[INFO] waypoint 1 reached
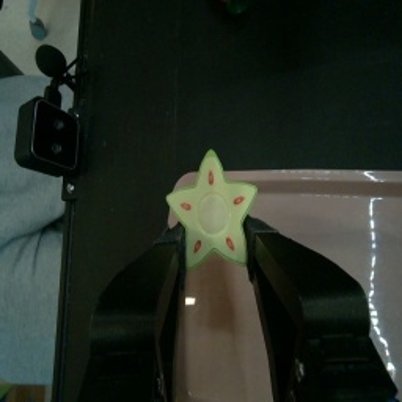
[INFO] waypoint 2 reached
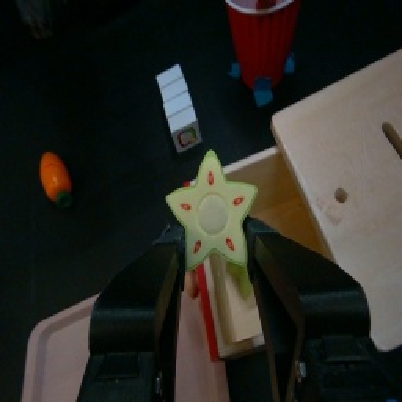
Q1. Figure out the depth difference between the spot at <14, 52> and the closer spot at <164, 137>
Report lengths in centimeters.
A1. Something like 18.1 cm.

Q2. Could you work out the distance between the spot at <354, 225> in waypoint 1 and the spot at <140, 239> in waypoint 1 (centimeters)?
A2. Around 17.9 cm, point to point.

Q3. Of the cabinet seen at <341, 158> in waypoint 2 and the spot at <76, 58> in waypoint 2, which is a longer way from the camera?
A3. The spot at <76, 58> in waypoint 2 is the more distant one.

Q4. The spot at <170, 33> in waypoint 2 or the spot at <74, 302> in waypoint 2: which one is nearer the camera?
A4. The spot at <74, 302> in waypoint 2 is closer to the camera.

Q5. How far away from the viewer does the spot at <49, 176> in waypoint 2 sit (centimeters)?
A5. 34.0 cm or so.

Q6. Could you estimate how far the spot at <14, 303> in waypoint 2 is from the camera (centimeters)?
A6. It's about 32.6 cm away.

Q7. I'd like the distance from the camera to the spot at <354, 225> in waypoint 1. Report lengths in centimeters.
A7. About 17.9 cm.

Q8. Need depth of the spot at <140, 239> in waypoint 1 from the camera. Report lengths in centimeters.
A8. Approximately 23.5 cm.

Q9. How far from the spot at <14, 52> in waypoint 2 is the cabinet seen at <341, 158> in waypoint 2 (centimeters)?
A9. I get 67.0 cm.

